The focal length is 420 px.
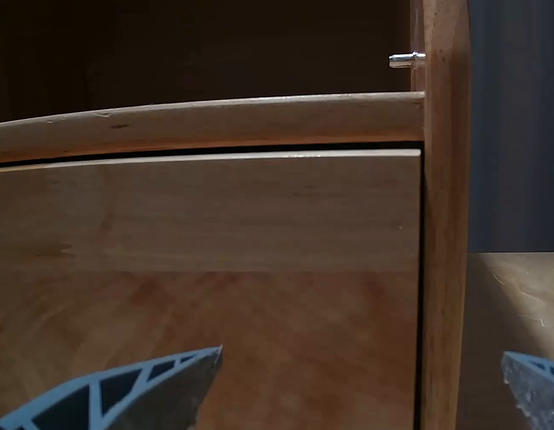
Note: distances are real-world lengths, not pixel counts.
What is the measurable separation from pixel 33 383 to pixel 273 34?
16.11 inches

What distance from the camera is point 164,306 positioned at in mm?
149

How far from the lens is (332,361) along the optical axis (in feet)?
0.46

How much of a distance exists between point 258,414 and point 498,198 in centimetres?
89.6

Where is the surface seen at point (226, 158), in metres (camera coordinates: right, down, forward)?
(-0.016, -0.017, 0.130)

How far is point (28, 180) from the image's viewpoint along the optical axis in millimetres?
148

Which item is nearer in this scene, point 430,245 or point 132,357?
point 430,245

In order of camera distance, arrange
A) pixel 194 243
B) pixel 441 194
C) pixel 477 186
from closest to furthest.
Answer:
pixel 441 194
pixel 194 243
pixel 477 186

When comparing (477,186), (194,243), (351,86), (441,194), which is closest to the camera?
(441,194)

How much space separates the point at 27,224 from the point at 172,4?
41.2 cm

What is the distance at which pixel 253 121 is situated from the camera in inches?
5.11

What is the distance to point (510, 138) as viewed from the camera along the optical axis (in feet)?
2.80

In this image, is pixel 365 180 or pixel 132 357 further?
pixel 132 357

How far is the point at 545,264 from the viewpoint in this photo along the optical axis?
0.40 meters

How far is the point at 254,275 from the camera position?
5.43 inches

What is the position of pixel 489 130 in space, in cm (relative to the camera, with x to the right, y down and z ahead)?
(46.6, -19.4, 86.4)

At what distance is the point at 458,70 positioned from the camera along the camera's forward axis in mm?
112

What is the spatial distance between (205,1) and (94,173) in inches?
15.88

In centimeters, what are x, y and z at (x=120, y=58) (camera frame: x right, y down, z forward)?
(-18.8, -18.4, 51.3)

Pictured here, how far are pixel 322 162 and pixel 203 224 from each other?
0.04 meters

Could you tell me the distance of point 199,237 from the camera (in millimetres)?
139

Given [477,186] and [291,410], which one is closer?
[291,410]

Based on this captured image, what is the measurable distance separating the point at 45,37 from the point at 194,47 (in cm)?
16.3
